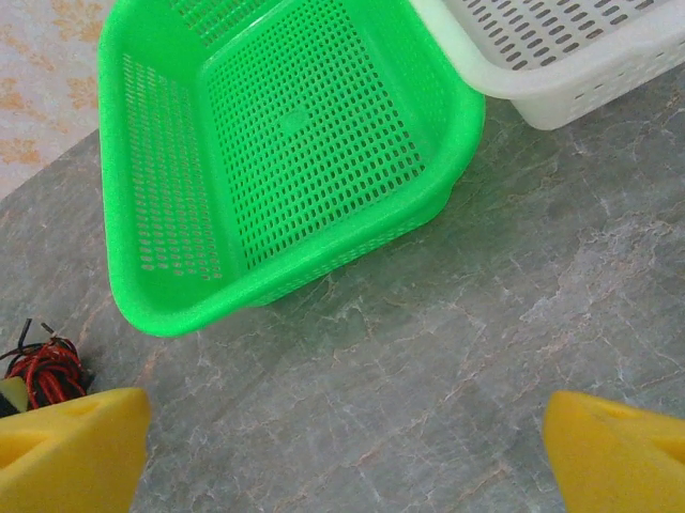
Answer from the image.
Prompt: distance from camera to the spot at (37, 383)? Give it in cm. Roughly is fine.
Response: 37

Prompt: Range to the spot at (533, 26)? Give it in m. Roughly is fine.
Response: 0.30

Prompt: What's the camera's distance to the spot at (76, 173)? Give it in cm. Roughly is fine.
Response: 54

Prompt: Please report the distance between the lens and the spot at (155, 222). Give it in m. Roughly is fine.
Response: 0.32

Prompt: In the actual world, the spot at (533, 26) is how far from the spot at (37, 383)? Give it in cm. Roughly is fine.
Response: 50

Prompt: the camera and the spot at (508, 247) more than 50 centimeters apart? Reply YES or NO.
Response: NO

